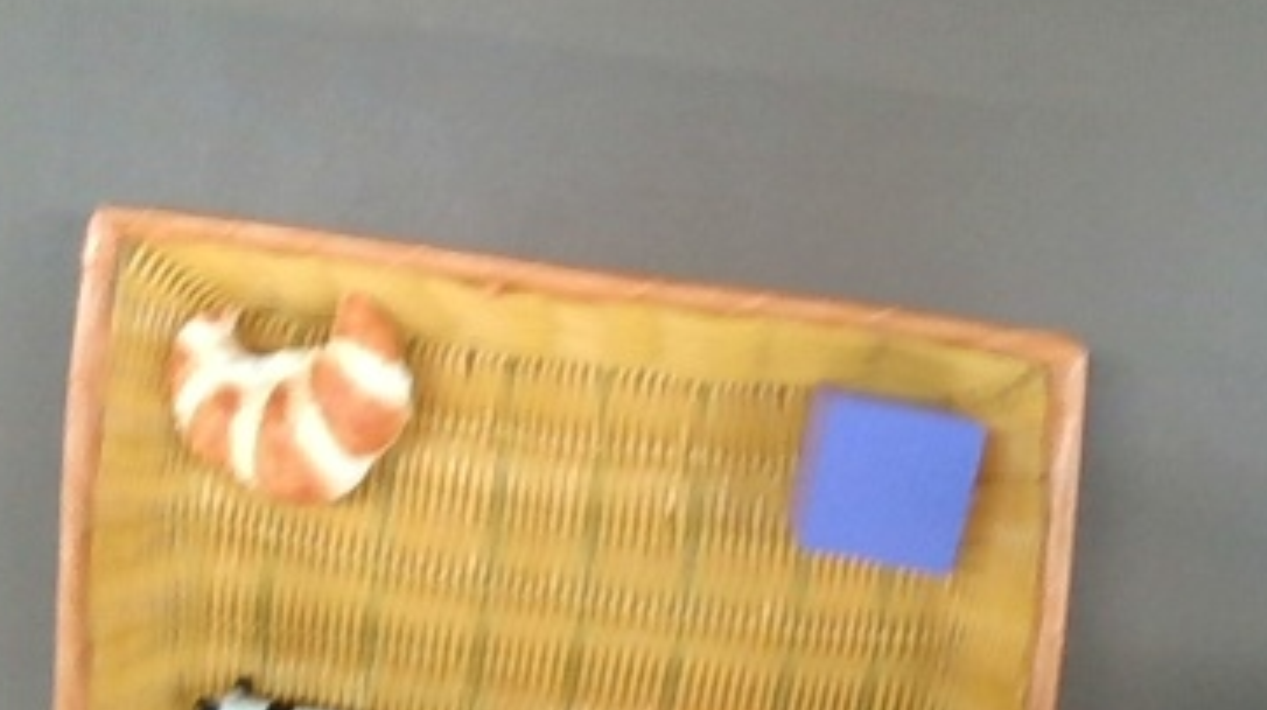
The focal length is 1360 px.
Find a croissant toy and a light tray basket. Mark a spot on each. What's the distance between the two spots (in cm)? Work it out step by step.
Croissant toy: pixel (295, 417), depth ≈ 54.8 cm
Light tray basket: pixel (568, 575), depth ≈ 59.5 cm
Offset in the image plane ≈ 12.8 cm
Depth offset = 59.5 − 54.8 = 4.7 cm
Total distance = √(offset in the image plane² + depth offset²) = √(12.8² + 4.7²) = 13.6 cm
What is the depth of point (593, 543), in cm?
59.3
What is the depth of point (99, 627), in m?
0.562
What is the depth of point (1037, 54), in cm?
56.8
